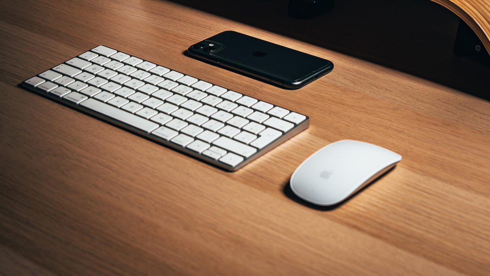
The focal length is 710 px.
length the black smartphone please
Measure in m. approximately 0.146 metres
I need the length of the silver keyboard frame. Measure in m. approximately 0.257 metres
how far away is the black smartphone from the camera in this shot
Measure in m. approximately 0.744 metres
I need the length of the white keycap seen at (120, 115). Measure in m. approximately 0.089 metres
